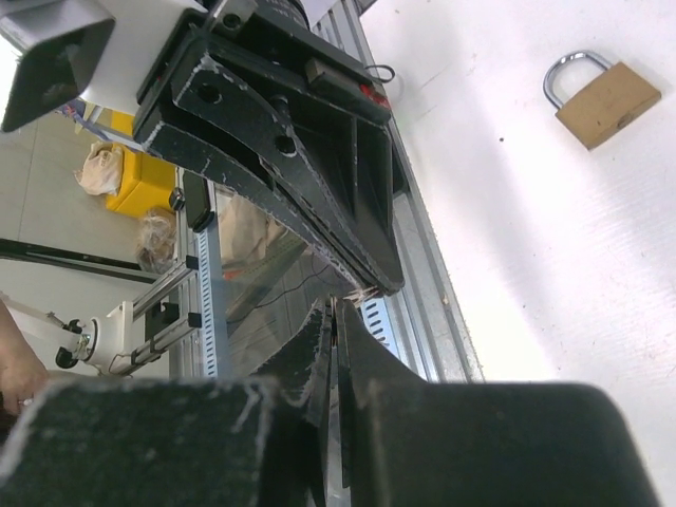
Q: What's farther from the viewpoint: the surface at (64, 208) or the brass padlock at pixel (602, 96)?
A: the surface at (64, 208)
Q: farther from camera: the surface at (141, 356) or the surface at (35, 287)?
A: the surface at (35, 287)
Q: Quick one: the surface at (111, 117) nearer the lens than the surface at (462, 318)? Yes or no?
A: no
